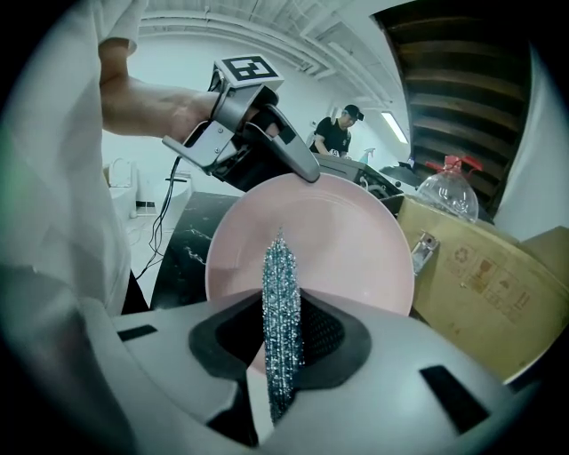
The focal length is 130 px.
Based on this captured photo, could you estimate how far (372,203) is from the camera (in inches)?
7.33

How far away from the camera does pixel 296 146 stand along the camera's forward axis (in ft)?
0.471

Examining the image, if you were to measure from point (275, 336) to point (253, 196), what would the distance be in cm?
13.8

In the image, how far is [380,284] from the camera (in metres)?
0.171

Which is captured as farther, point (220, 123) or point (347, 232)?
point (347, 232)

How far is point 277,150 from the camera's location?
0.465 feet

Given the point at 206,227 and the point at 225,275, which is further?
the point at 206,227

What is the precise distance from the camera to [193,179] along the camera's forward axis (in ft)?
5.465

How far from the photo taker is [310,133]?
6.650 ft

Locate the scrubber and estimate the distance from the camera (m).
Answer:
[282, 294], 0.084 m

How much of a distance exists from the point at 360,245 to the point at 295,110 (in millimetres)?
2407

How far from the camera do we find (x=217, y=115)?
4.11 inches

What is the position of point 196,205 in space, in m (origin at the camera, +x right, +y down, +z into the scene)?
(-0.259, -0.055, 0.348)

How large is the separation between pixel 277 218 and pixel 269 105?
0.135 meters

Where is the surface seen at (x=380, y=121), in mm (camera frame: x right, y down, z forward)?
(2125, -2318, 2191)

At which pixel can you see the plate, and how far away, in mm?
(351,241), 194 mm

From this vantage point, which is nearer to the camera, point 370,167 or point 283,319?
point 283,319

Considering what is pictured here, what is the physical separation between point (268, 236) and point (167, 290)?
0.159 meters

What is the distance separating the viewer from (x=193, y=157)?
0.111 m
